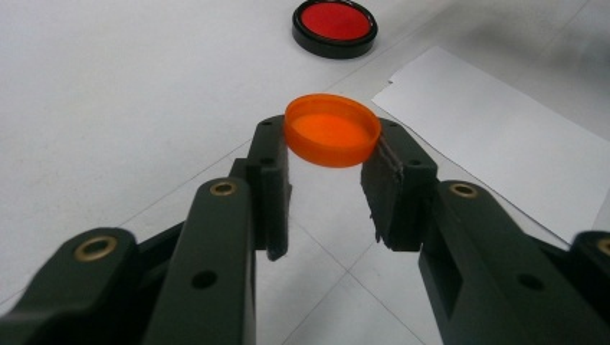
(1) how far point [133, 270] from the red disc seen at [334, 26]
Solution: About 23 centimeters, straight-line.
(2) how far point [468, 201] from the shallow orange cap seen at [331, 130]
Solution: About 5 centimeters, straight-line.
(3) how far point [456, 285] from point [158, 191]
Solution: About 14 centimeters, straight-line.
